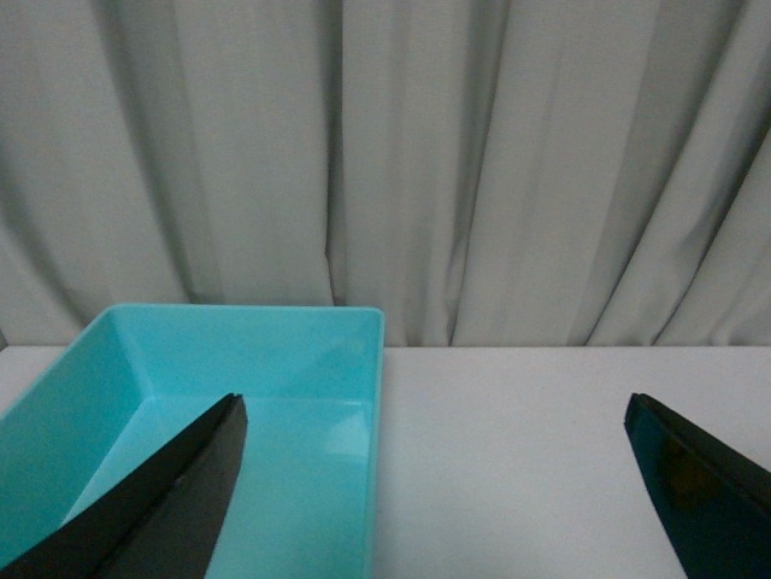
<question>Which direction and how far sideways to align the fingertips with the turquoise bin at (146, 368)?</question>
<answer>Probably 9.1 inches to the left.</answer>
<question>What depth would a depth sensor at the camera report for the turquoise bin?</question>
<answer>Its depth is about 17.5 inches.</answer>
